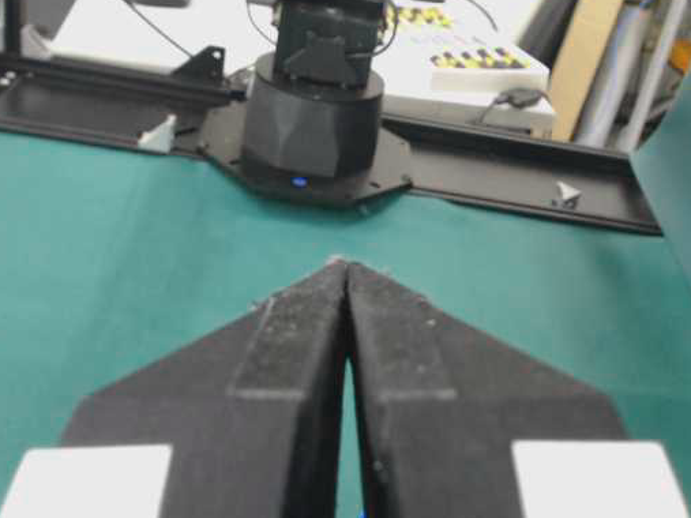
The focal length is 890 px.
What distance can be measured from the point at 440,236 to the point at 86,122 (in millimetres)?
349

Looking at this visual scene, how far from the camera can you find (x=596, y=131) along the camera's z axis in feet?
8.342

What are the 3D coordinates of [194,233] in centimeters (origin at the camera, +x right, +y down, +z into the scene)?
(-12.0, -2.0, 70.2)

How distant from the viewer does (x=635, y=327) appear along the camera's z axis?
711 millimetres

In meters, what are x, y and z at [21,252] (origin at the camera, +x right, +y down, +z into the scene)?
(-0.233, -0.004, 0.637)

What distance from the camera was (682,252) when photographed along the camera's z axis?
29.81 inches

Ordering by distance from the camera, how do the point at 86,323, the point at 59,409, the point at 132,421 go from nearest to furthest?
1. the point at 132,421
2. the point at 59,409
3. the point at 86,323

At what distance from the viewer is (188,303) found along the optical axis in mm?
624

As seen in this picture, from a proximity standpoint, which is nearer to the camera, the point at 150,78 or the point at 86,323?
the point at 86,323

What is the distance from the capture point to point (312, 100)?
28.90 inches

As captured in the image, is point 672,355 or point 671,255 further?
point 671,255

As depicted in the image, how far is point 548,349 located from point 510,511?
61.1 centimetres

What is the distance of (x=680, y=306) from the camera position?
2.471 feet

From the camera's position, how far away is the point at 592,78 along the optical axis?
2413mm

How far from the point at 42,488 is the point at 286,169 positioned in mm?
713

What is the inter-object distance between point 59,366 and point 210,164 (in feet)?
1.003

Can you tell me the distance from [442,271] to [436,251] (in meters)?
0.032

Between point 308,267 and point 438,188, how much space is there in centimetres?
20.9

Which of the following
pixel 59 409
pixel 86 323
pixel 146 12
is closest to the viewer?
pixel 59 409

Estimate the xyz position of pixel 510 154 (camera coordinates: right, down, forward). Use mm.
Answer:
(178, -112, 954)

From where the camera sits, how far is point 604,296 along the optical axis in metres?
0.744

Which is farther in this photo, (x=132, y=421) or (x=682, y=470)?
(x=682, y=470)

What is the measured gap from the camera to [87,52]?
990mm
